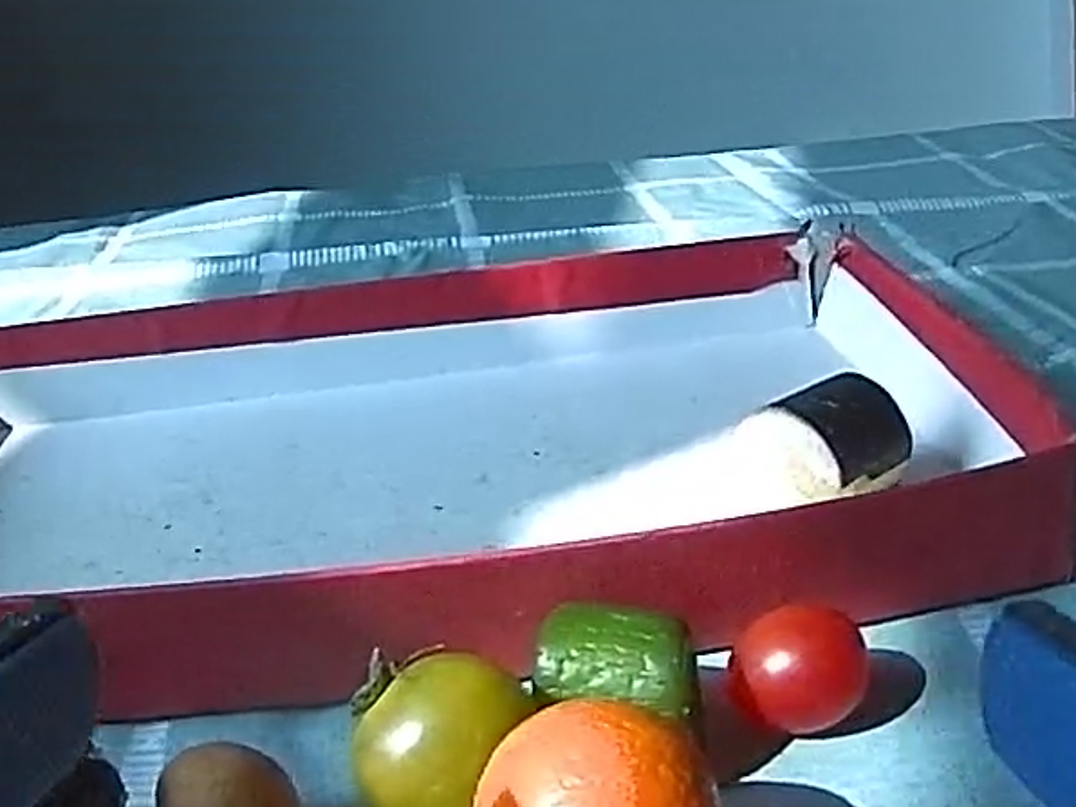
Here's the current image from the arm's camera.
which way does the red tray at (401, 585) need to move to get to the red tomato at (802, 667)? left or right?
right
The gripper's maximum opening is 0.017 m. Is the red tomato at (802, 667) narrow enough to go between the fingers? Reply YES or NO.
NO
Relative to the red tomato at (802, 667), how far left/right, up/down and forward/back is the green tomato at (441, 742), using the camera's directions? (Unit: m) Positive means left and up and forward.
(0.066, -0.004, -0.029)
To be placed on the green tomato at (441, 742), does the red tray at (401, 585) have to go down or up in the frame?
down
